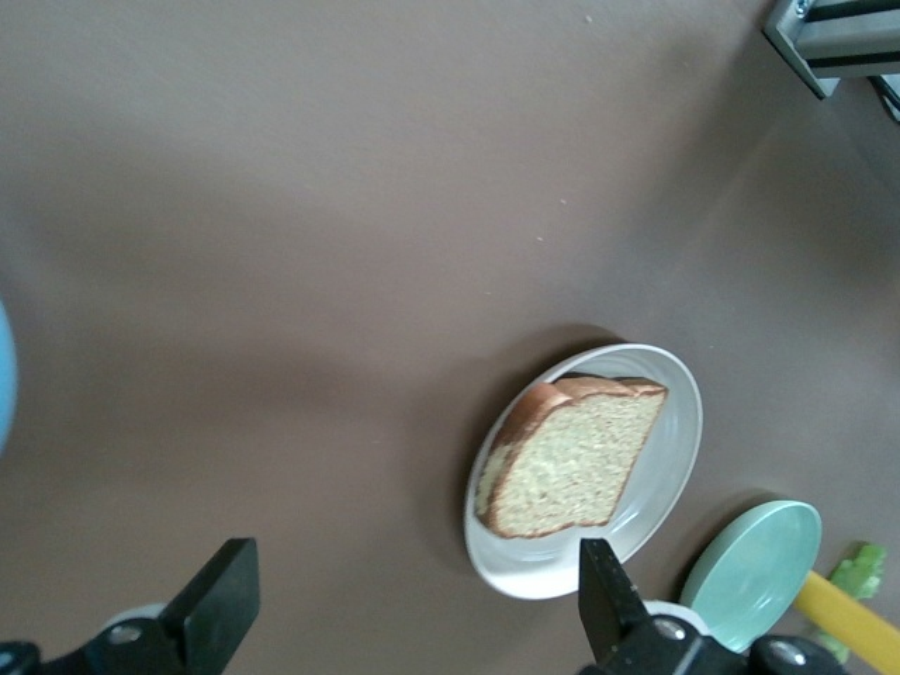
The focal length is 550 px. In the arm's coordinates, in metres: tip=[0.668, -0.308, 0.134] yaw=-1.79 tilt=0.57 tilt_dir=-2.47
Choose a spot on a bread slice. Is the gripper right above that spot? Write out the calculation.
Bread slice: pixel (567, 446)
Going straight down, the gripper lands at: (312, 365)
Offset right in the picture ≈ 0.134 m
Offset up in the picture ≈ -0.068 m
Picture right, in the arm's axes = (cos(yaw), sin(yaw)) = (cos(-1.79), sin(-1.79)) = (-0.217, -0.976)
Picture up, in the arm's axes = (-sin(yaw), cos(yaw)) = (0.976, -0.217)
Move = offset right × picture right + offset up × picture up = 0.134 × (-0.217, -0.976) + (-0.068) × (0.976, -0.217) = (-0.095, -0.116) m
New position = tip + move = (0.668, -0.308) + (-0.095, -0.116) = (0.573, -0.424) m
Length of the move = √((-0.095)² + (-0.116)²) = 0.150 m
Lined up (within 0.02 m)? 0.150 ≥ 0.02, so no
